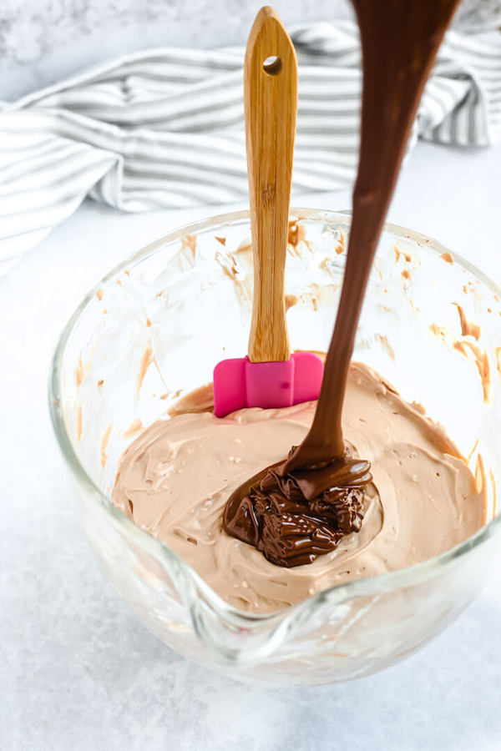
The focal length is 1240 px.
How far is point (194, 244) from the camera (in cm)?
68.5
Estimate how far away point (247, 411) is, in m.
0.704
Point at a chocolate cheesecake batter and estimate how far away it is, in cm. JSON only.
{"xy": [257, 438], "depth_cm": 68.4}
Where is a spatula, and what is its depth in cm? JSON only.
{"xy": [267, 234], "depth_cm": 63.1}
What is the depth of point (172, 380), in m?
0.738
